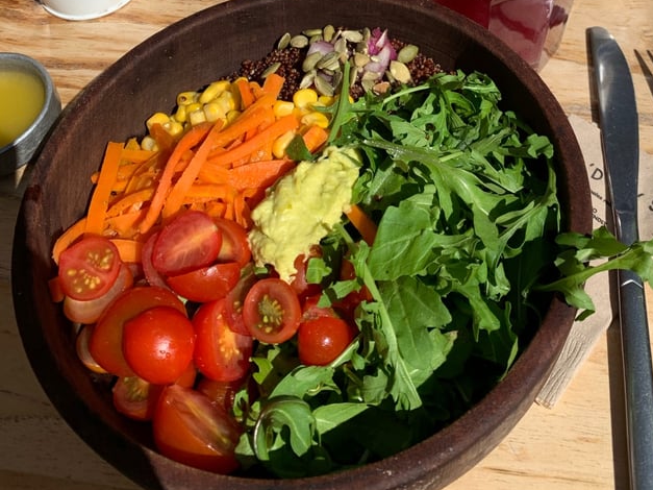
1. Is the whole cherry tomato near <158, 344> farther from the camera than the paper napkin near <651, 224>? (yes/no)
No.
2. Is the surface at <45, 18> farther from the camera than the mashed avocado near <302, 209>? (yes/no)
Yes.
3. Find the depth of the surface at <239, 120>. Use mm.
462 millimetres.
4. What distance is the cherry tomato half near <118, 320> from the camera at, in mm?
406 millimetres.
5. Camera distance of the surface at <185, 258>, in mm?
414 millimetres.
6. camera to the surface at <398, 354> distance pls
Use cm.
39.1 centimetres.
